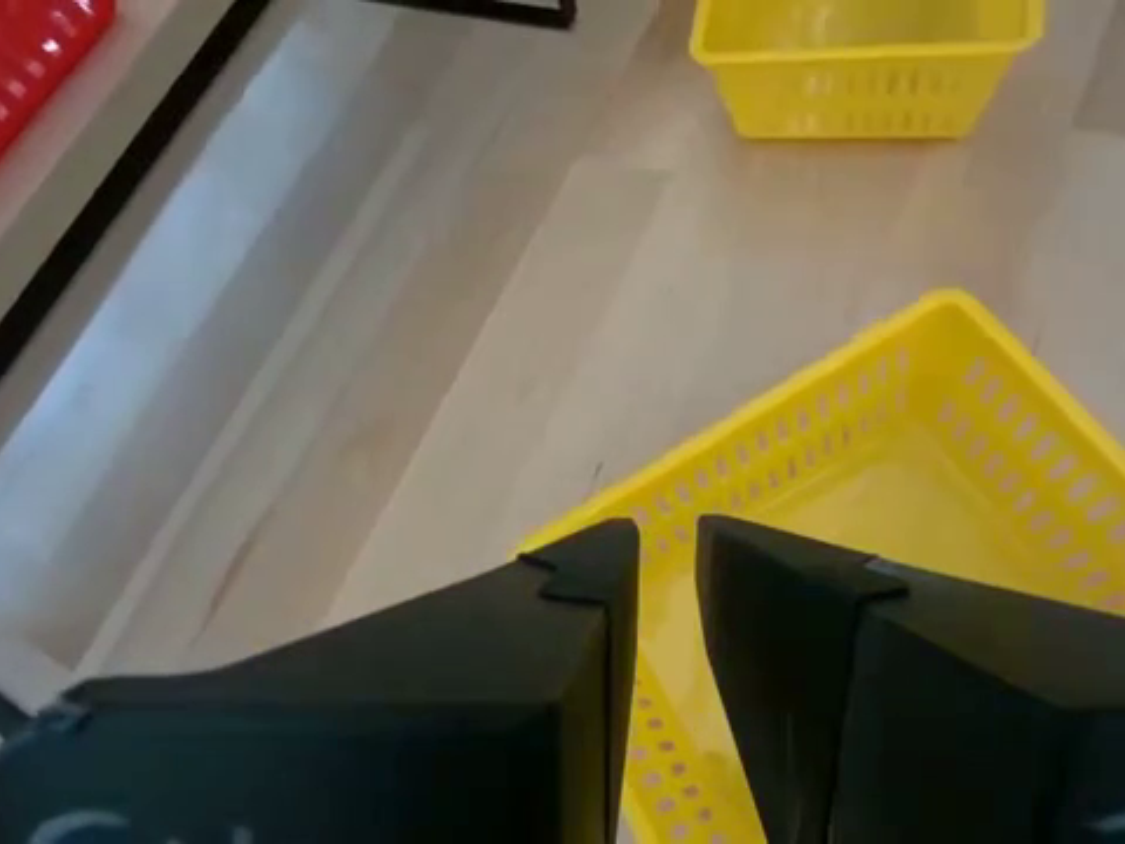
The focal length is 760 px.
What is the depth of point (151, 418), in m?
0.343
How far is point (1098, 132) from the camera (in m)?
0.292
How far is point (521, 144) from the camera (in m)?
0.362
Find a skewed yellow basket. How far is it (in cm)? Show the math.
Position in the image: (840, 69)
Opposite edges: (711, 69), (1006, 69)
Size in the image = 1006 − 711 = 295 px
Actual size ≈ 10.3 cm
Distance from the camera = focal length × actual size / size in the image = 760 × 10.3 / 295 = 26.5 cm
